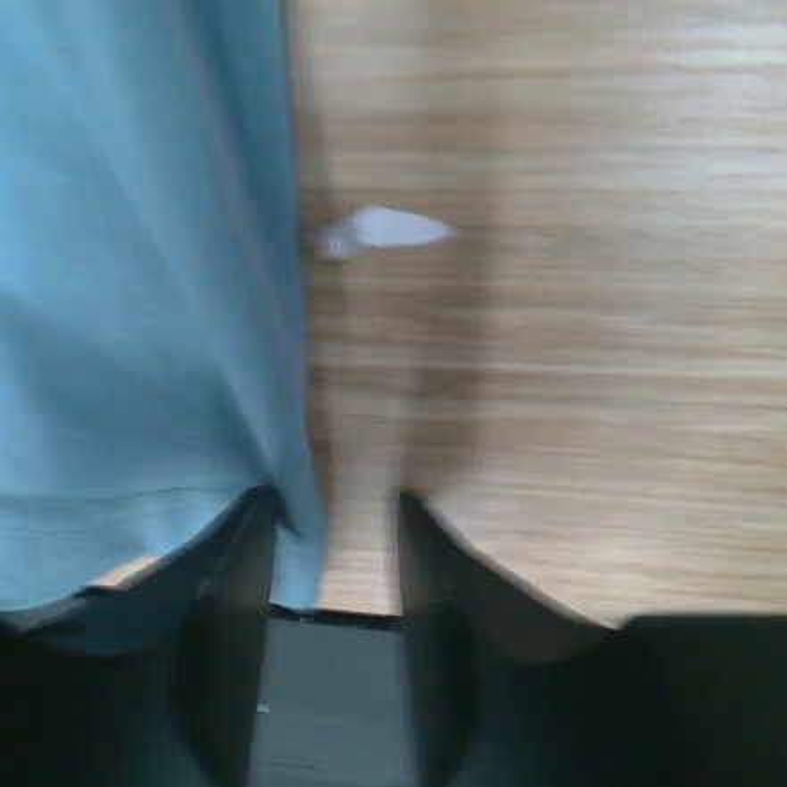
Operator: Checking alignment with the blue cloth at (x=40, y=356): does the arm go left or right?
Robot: Left
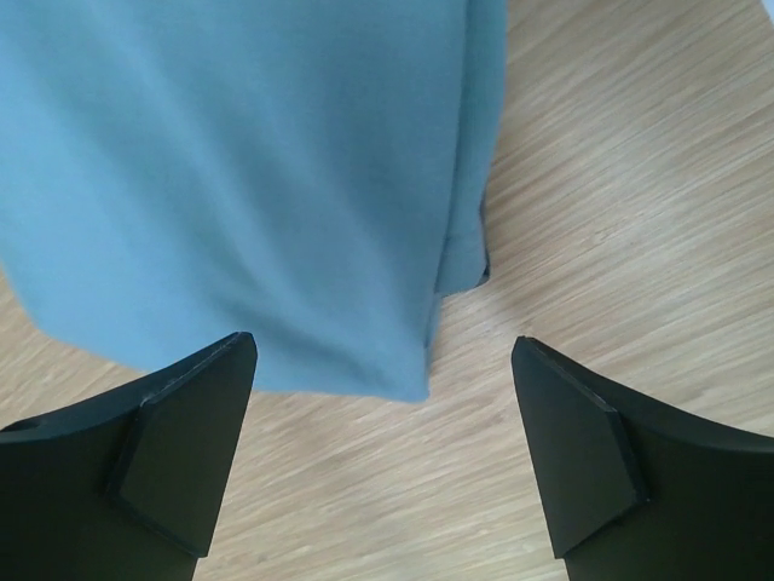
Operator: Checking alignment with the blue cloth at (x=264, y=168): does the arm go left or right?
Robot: Left
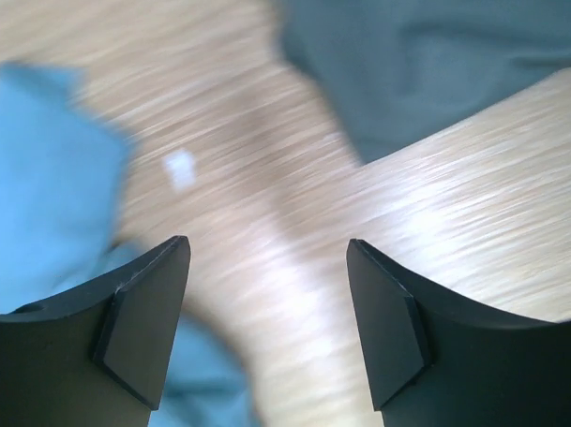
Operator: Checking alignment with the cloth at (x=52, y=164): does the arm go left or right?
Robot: Left
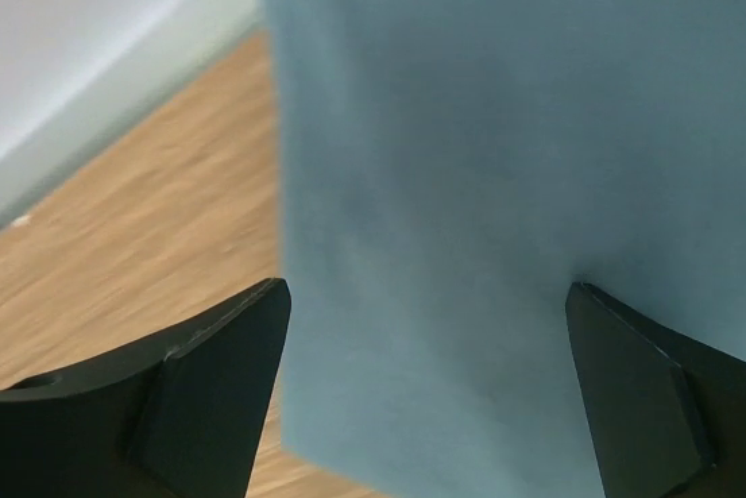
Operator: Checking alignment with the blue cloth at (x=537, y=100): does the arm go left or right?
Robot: Right
